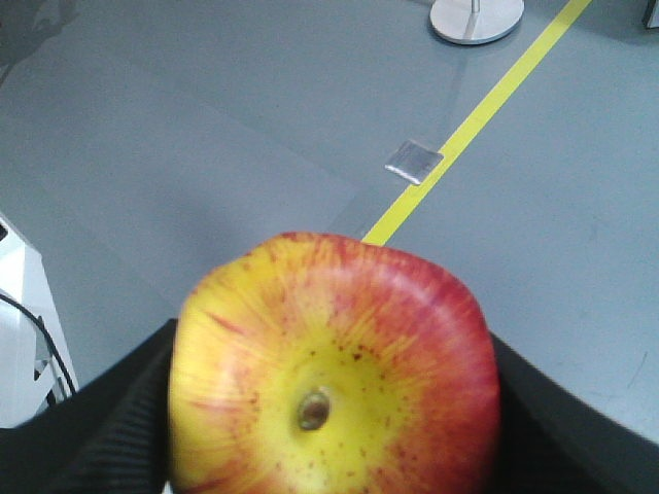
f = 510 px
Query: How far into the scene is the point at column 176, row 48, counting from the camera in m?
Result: 1.91
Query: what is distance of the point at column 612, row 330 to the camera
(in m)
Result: 1.05
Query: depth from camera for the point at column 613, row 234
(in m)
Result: 1.15
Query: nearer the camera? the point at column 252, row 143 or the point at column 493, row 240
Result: point at column 493, row 240
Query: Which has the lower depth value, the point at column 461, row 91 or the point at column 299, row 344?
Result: point at column 299, row 344
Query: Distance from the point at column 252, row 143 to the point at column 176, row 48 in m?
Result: 0.64
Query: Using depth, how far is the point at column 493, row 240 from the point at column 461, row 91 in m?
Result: 0.51
